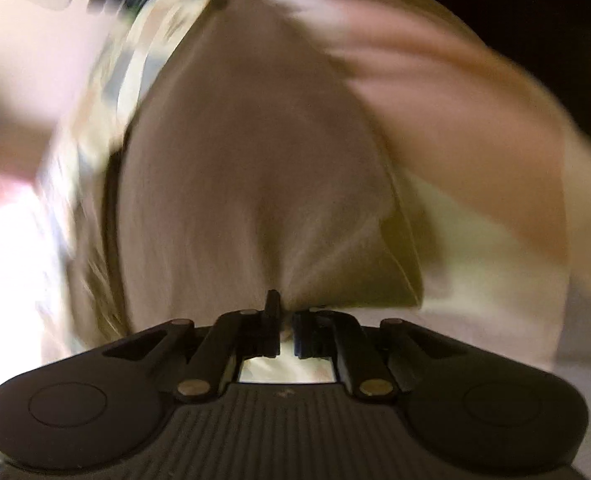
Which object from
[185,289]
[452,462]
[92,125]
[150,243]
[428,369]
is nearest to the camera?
[452,462]

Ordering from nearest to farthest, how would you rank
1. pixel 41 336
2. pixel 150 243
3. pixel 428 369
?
pixel 428 369 → pixel 150 243 → pixel 41 336

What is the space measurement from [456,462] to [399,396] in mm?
23

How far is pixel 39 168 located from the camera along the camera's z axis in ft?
5.280

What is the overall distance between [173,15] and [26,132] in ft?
7.607

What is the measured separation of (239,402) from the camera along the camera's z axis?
0.196 ft

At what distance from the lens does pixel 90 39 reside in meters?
1.307

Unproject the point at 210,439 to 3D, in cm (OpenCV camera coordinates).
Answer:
(-1.6, 3.8, 4.9)

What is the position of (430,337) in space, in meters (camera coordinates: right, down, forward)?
(0.040, 0.029, 0.084)

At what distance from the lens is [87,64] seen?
1.450 m

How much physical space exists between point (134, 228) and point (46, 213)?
0.831 meters

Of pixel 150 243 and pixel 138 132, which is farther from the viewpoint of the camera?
pixel 138 132

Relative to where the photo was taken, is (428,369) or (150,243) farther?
(150,243)

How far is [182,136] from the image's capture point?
0.797ft

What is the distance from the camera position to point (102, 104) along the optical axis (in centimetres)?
50.2

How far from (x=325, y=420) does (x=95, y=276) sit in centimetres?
41.6

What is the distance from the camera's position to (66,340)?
506 mm

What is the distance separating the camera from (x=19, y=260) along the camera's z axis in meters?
1.386

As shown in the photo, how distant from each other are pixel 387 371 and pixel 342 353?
0.013m

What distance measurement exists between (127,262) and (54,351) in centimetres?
57.1

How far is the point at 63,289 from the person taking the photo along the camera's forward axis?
543 mm

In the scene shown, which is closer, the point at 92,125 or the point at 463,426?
the point at 463,426

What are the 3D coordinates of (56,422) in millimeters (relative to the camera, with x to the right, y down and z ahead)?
(-49, 39, 42)
